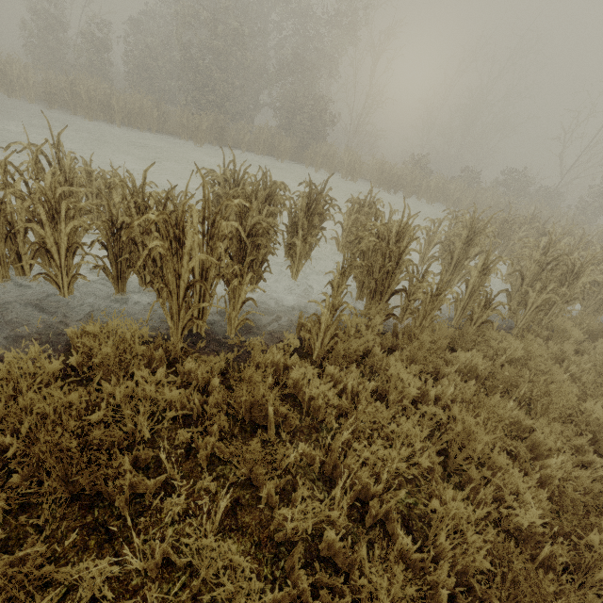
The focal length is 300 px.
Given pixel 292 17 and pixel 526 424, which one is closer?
pixel 526 424

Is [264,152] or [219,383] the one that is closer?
[219,383]

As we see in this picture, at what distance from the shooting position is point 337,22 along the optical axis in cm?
2030

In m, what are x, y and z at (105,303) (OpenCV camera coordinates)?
(-2.80, 0.03, 4.30)

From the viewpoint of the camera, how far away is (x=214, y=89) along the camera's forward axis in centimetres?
1983

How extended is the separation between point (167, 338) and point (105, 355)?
3.28 feet

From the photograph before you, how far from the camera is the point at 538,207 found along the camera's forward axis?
18016mm

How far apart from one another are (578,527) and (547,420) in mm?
1603

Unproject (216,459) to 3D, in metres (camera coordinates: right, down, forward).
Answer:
(-0.78, 1.44, 2.76)

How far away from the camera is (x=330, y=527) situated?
7.47 ft

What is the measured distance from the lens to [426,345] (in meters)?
4.24

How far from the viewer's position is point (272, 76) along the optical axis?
21062 mm

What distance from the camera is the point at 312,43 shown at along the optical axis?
21484 millimetres

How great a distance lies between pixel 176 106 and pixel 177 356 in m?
29.4

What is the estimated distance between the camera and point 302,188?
49.5ft

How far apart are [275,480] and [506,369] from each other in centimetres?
356

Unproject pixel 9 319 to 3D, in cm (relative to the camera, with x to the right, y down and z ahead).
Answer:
(-351, 22, 363)

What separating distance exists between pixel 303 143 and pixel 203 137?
7323 mm

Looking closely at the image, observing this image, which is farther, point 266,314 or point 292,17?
point 292,17

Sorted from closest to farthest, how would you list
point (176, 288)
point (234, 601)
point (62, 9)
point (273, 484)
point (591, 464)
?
1. point (234, 601)
2. point (273, 484)
3. point (176, 288)
4. point (591, 464)
5. point (62, 9)

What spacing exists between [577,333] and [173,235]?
703cm

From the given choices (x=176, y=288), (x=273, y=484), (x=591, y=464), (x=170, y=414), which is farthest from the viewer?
(x=591, y=464)

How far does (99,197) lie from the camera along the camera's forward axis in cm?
610
